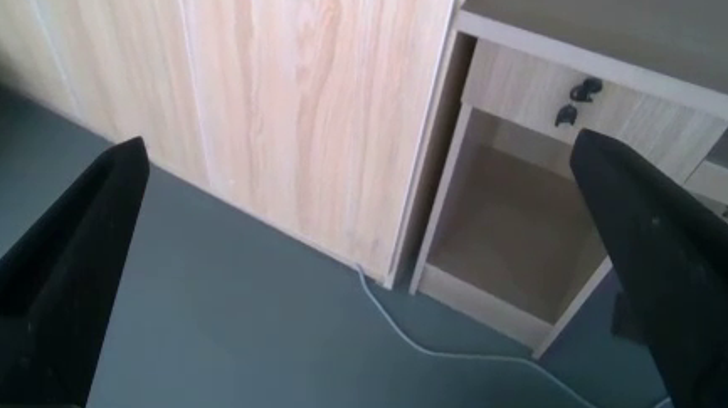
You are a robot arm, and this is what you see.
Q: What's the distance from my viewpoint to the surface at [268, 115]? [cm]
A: about 88.9 centimeters
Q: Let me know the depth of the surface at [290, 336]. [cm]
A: about 103.3 centimeters
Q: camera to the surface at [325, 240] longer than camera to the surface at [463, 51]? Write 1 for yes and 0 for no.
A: 1
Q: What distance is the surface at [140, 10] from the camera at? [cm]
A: about 85.5 centimeters
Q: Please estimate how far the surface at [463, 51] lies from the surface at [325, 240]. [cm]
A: about 48.1 centimeters
